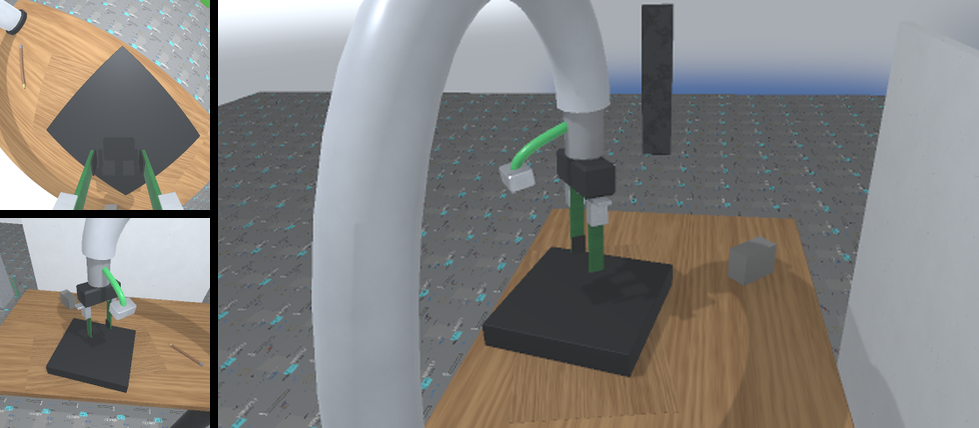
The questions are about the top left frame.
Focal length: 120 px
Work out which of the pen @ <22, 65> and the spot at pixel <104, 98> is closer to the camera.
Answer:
The spot at pixel <104, 98>.
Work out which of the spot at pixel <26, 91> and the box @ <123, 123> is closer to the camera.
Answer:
The box @ <123, 123>.
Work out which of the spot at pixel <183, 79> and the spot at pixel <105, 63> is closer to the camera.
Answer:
The spot at pixel <105, 63>.
